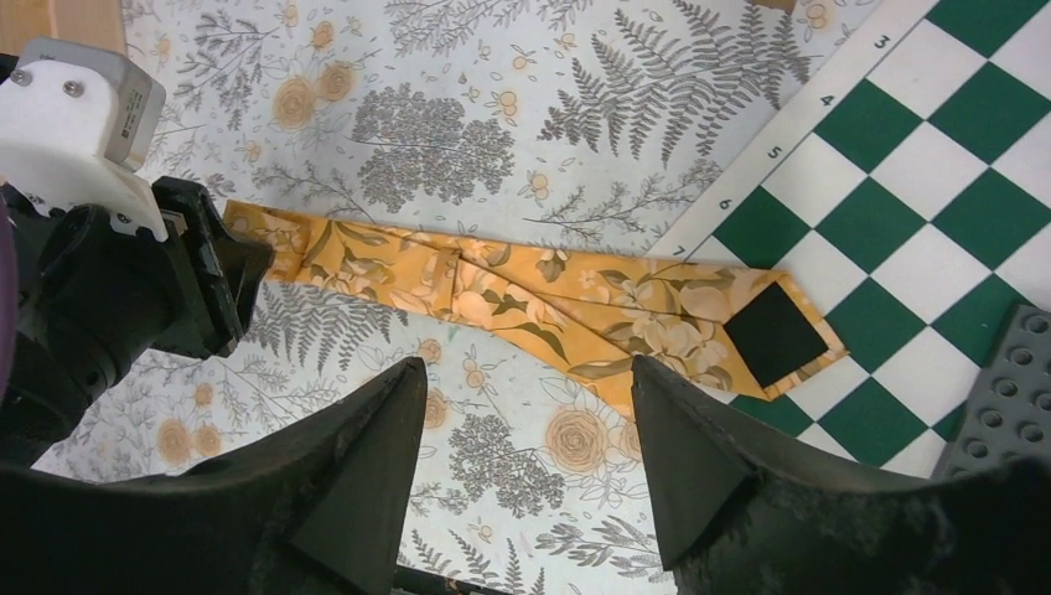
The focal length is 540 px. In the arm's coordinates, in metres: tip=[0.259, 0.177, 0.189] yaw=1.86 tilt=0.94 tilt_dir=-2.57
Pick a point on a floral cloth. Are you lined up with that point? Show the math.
Floral cloth: at (589, 309)
Where the gripper would land, going straight down: (637, 338)
Gap right in the image ≈ -0.029 m
Gap up in the image ≈ 0.017 m
Image right, in the arm's axes = (cos(yaw), sin(yaw)) = (cos(1.86), sin(1.86)) = (-0.285, 0.958)
Image up, in the arm's axes = (-sin(yaw), cos(yaw)) = (-0.958, -0.285)
Move = gap right × image right + gap up × image up = -0.029 × (-0.285, 0.958) + 0.017 × (-0.958, -0.285) = (-0.008, -0.033) m
Goal = tip + move = (0.259, 0.177) + (-0.008, -0.033) = (0.251, 0.144) m
Distance to move = √((-0.008)² + (-0.033)²) = 0.034 m
Lined up (within 0.02 m)? 0.034 ≥ 0.02, so no
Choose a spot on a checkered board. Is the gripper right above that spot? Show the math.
Checkered board: at (881, 197)
Where the gripper would land, going straight down: (637, 338)
Gap right in the image ≈ 0.127 m
Gap up in the image ≈ 0.075 m
Image right, in the arm's axes = (cos(yaw), sin(yaw)) = (cos(1.86), sin(1.86)) = (-0.285, 0.958)
Image up, in the arm's axes = (-sin(yaw), cos(yaw)) = (-0.958, -0.285)
Move = gap right × image right + gap up × image up = 0.127 × (-0.285, 0.958) + 0.075 × (-0.958, -0.285) = (-0.108, 0.100) m
Goal = tip + move = (0.259, 0.177) + (-0.108, 0.100) = (0.151, 0.277) m
Distance to move = √((-0.108)² + 0.100²) = 0.147 m
Lined up (within 0.02 m)? 0.147 ≥ 0.02, so no
